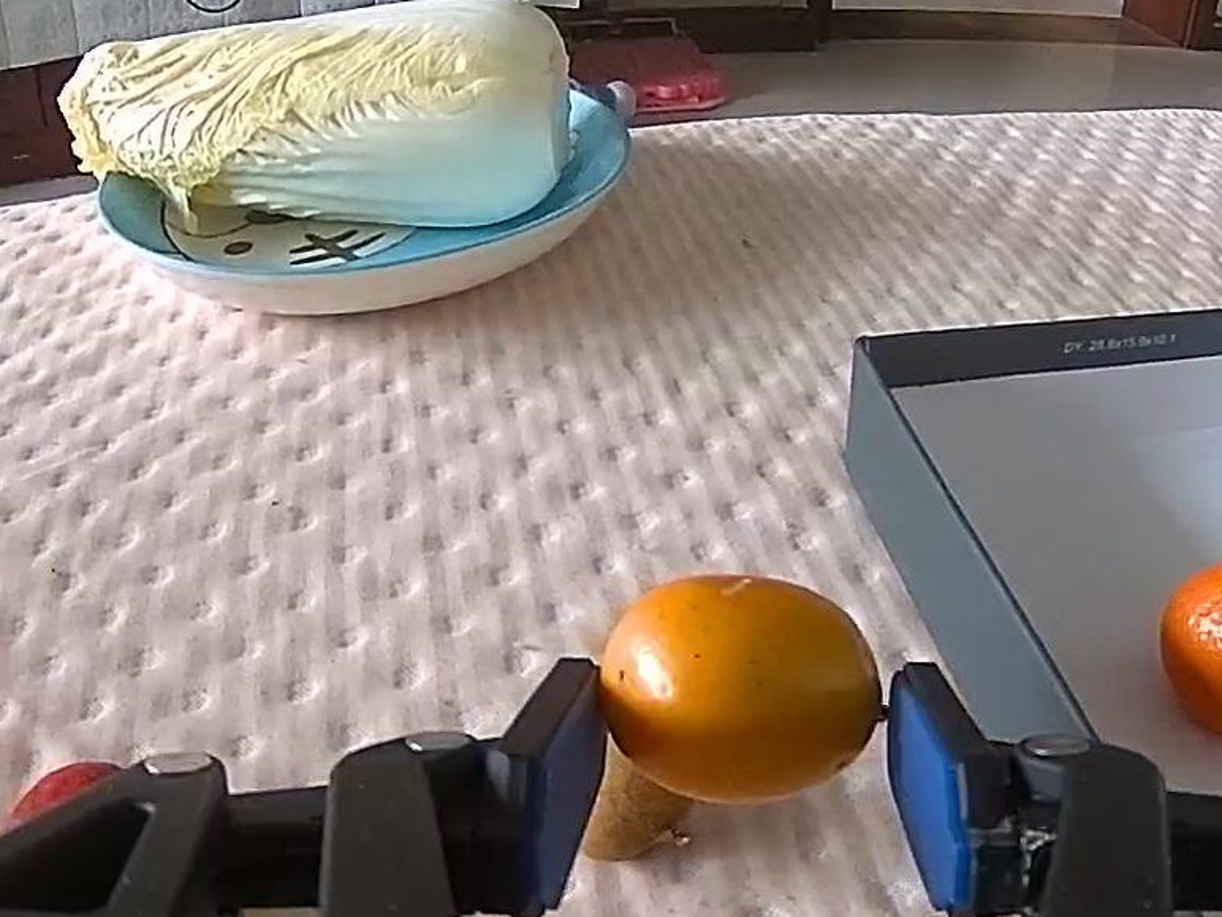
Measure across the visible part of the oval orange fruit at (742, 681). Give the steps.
True size ≈ 2.8 cm
Edges: (742, 575), (742, 803)
Size in the image = 803 − 575 = 228 px
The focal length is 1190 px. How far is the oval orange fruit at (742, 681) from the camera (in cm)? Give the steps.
Depth = focal length × true size / size in the image = 1190 × 2.8 / 228 = 14.6 cm
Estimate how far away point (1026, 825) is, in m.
0.102
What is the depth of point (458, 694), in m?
0.248
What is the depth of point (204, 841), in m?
0.083
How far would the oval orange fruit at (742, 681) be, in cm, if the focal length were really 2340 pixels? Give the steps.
Depth = focal length × true size / size in the image = 2340 × 2.8 / 228 = 28.7 cm
